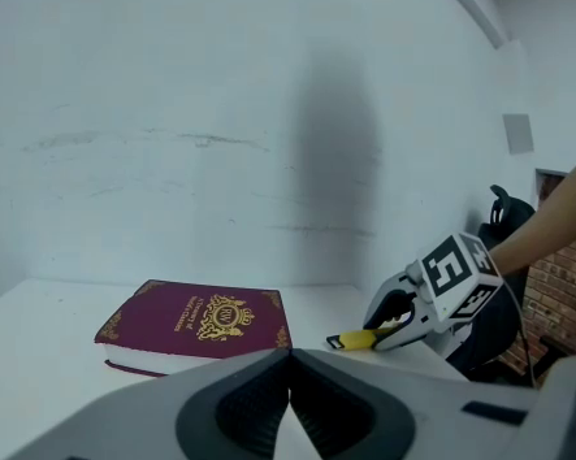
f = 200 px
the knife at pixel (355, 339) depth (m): 0.253
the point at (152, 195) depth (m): 0.322
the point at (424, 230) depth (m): 0.560
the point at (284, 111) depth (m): 0.364
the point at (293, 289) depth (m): 0.431
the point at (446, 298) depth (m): 0.171
